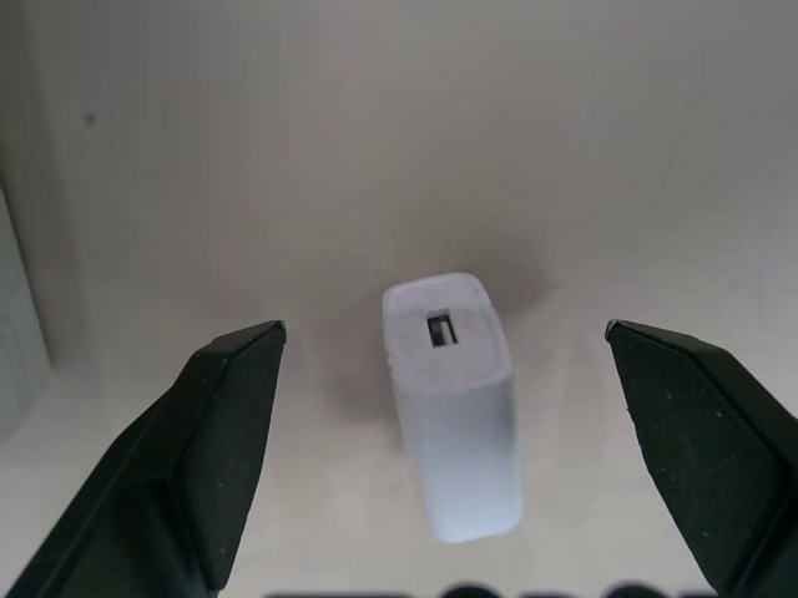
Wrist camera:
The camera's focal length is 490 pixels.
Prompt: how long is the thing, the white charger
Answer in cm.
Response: 6 centimeters

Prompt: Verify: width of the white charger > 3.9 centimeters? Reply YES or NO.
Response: NO

